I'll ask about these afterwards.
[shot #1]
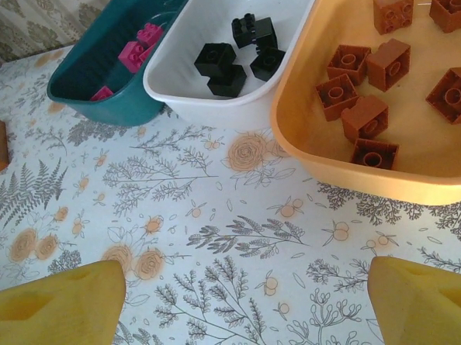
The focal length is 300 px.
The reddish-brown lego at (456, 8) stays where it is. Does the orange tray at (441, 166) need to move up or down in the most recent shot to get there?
up
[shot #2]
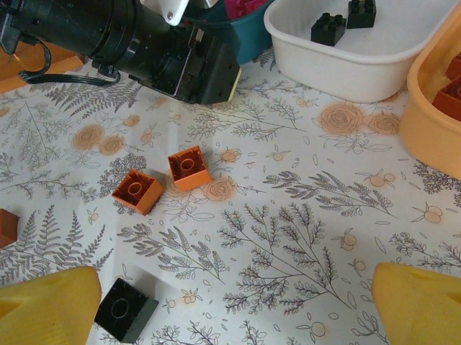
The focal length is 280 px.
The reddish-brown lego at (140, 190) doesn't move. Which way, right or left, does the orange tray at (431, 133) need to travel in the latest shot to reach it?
left
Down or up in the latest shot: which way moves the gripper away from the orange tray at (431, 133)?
down
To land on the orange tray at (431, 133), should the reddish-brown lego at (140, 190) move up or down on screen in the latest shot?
up
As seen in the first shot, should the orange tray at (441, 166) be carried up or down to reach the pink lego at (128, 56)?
up
